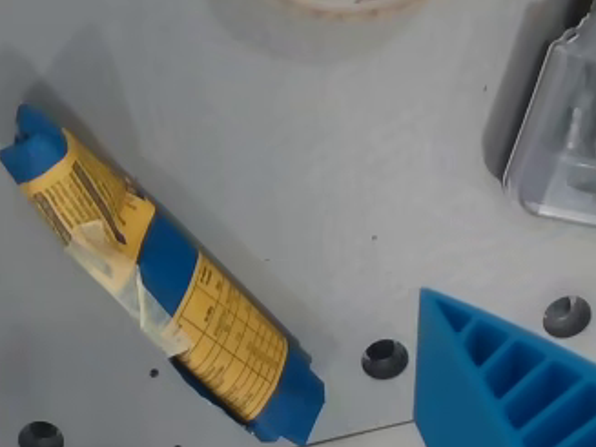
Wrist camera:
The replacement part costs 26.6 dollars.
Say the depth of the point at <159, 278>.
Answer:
Approx. 14.7 inches.
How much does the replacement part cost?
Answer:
26.6 dollars
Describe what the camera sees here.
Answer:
A rolled blue package with yellow printed labels and pieces of clear tape lies on a light grey surface with dark round holes. A blue ridged part juts in at the lower right, and part of a clear plastic object is at the right edge. A bit of a pale round object shows at the top.
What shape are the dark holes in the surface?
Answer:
They are round.
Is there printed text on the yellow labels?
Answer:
Yes, the yellow labels have dark printing on them.
